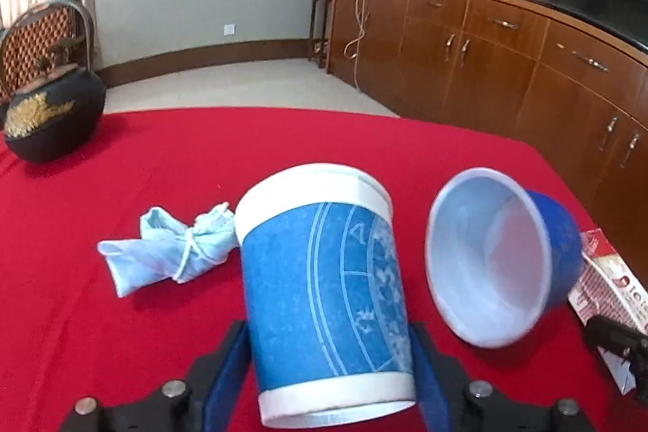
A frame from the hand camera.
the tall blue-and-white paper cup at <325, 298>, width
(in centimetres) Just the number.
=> 5.6
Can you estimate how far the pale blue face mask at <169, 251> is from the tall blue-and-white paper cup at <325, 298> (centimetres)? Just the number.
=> 10.0
